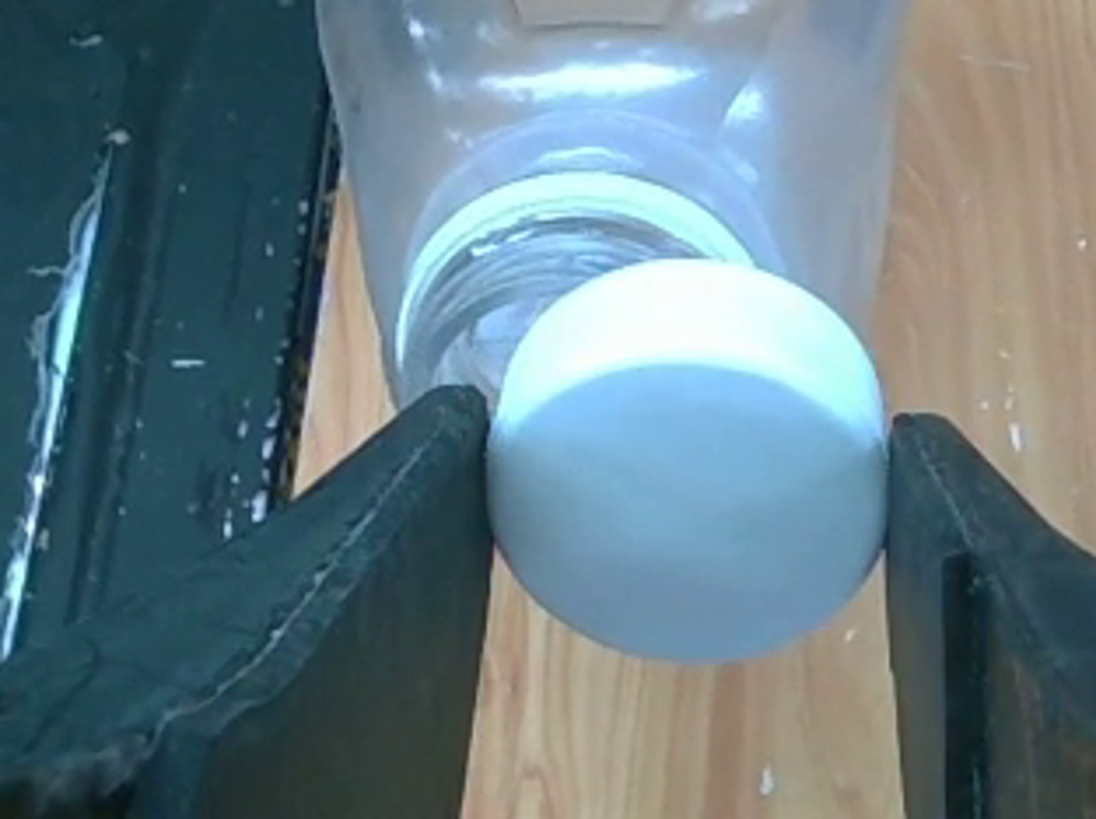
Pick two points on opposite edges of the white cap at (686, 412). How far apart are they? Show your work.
Actual span ≈ 4.0 cm
Opposite edges: (686, 264), (686, 663)
Apparent span = 663 - 264 = 399 px
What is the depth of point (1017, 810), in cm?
8.0
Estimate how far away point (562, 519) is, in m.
0.141
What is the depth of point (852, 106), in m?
0.184
